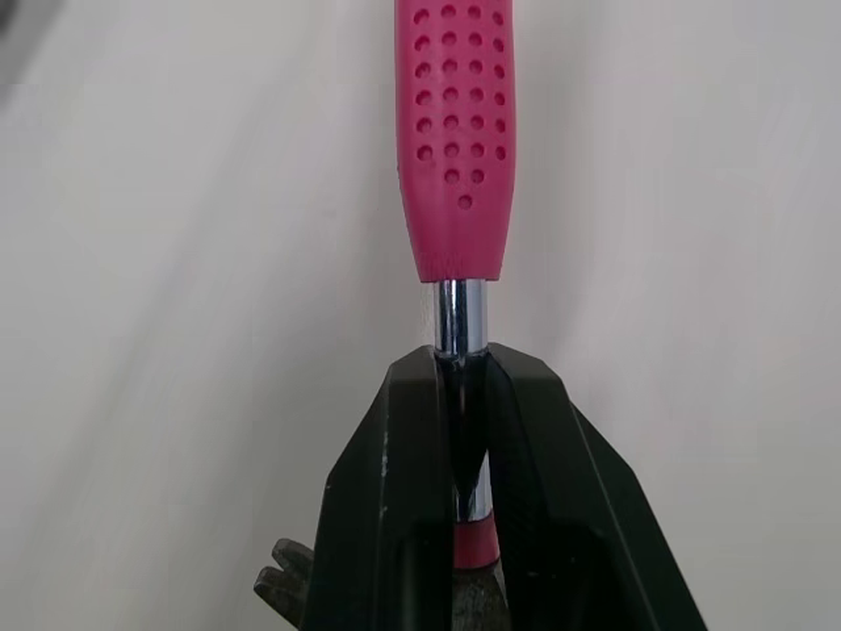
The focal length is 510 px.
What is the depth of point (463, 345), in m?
0.090
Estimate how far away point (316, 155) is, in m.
0.149
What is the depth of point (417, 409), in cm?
7.0
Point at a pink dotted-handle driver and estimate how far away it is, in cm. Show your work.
Location: (456, 143)
Edges: (398, 141), (514, 139)
Size in the image = √((514 − 398)² + (141 − 139)²) = 116 px
Actual size ≈ 2.1 cm
Depth = focal length × actual size / size in the image = 510 × 2.1 / 116 = 9.2 cm
